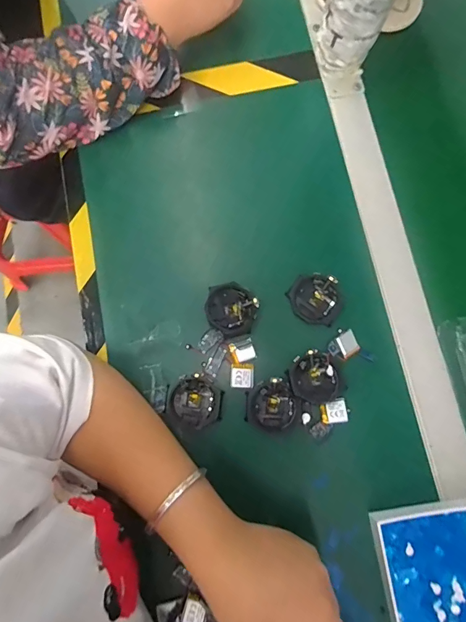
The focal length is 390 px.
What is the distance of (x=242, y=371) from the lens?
380mm

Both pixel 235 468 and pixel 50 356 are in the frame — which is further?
pixel 235 468

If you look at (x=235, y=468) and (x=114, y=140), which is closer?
(x=235, y=468)

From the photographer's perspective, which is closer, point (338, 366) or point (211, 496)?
point (211, 496)

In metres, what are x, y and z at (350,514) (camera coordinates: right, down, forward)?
(0.106, 0.184, 0.357)

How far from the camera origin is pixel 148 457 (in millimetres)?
306

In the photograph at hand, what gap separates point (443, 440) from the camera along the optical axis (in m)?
0.37

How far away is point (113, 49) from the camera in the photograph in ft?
1.27

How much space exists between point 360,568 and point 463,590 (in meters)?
0.09

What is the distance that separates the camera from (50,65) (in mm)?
375

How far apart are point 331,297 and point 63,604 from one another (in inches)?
12.28

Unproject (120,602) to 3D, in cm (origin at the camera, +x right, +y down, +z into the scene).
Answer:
(-7.0, 18.1, 24.5)

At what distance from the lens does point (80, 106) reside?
0.40m

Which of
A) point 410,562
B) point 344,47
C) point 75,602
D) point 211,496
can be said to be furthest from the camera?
point 344,47

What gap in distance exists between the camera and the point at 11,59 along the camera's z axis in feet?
1.20

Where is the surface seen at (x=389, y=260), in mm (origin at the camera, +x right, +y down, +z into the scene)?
(161, -52, 403)

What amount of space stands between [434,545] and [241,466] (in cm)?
18.2

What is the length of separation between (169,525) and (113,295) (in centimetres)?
22.0

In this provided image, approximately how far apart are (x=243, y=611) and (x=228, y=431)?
0.462 ft

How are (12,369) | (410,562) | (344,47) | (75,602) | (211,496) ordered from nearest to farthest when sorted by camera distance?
(75,602) < (12,369) < (211,496) < (410,562) < (344,47)

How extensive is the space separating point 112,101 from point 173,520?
15.59 inches

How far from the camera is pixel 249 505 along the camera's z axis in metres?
0.36

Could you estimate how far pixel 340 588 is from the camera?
1.142 feet
